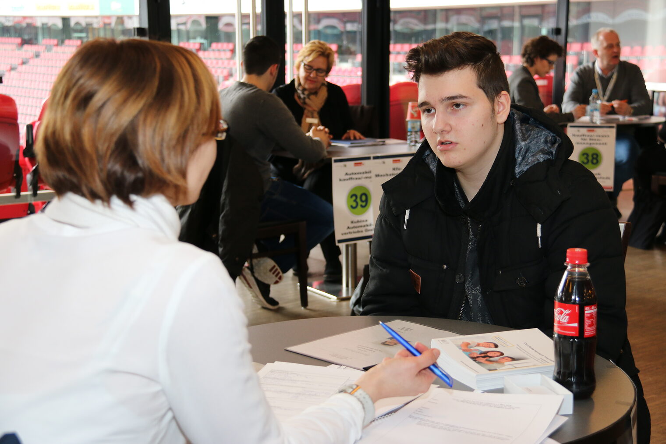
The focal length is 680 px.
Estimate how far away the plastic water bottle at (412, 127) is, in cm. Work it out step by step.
Edge pixels: (413, 101), (414, 148)
True size ≈ 31.2 cm
Size in the image = √((414 − 413)² + (148 − 101)²) = 47 px
Distance from the camera = focal length × true size / size in the image = 680 × 31.2 / 47 = 451.4 cm
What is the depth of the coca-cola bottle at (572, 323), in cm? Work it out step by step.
Edge pixels: (579, 247), (574, 398)
True size ≈ 25.6 cm
Size in the image = √((579 − 574)² + (398 − 247)²) = 151 px
Distance from the camera = focal length × true size / size in the image = 680 × 25.6 / 151 = 115.3 cm
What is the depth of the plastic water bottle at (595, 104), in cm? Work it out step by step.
Edge pixels: (595, 88), (593, 123)
True size ≈ 30.0 cm
Size in the image = √((595 − 593)² + (123 − 88)²) = 35 px
Distance from the camera = focal length × true size / size in the image = 680 × 30.0 / 35 = 582.9 cm
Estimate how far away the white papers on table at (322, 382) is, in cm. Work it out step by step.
Edge pixels: (267, 400), (416, 397)
True size ≈ 26.5 cm
Size in the image = √((416 − 267)² + (400 − 397)²) = 149 px
Distance from the camera = focal length × true size / size in the image = 680 × 26.5 / 149 = 120.9 cm
